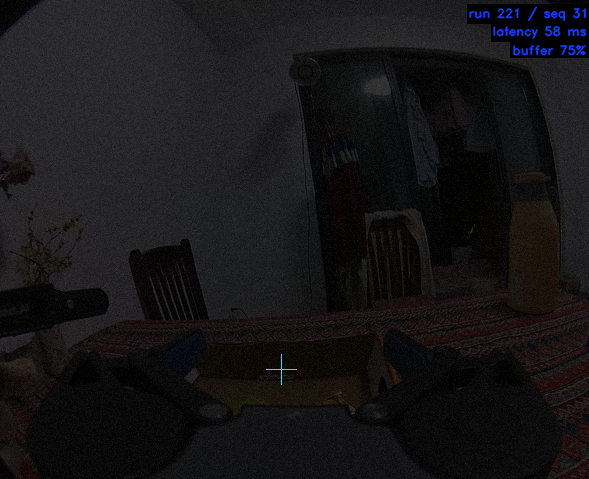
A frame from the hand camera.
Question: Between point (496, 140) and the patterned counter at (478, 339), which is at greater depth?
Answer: Point (496, 140) is farther.

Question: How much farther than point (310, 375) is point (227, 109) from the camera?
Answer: 1459 mm more distance.

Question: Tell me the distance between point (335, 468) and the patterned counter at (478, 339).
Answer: It comes to 512 mm.

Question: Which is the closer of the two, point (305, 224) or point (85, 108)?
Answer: point (85, 108)

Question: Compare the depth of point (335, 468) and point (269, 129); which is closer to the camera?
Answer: Looks like point (335, 468).

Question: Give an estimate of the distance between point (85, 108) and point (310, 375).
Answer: 1066 mm or so.

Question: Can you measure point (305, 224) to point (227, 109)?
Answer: Around 1126 mm, point to point.

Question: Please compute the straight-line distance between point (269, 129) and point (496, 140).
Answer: It's about 1929 mm.

